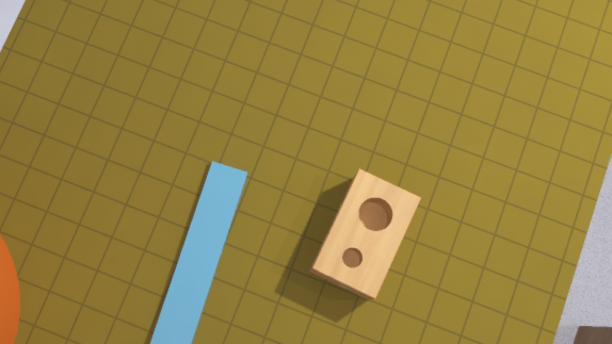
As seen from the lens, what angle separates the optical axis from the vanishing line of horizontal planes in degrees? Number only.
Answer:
78
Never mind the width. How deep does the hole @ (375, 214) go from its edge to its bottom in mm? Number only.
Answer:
19
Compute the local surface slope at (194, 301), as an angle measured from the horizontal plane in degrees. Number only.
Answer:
0
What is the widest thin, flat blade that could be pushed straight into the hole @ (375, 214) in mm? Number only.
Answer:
21
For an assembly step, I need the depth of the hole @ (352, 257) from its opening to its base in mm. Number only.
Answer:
15
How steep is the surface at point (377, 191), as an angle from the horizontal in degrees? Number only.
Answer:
1
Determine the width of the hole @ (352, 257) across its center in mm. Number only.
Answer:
12
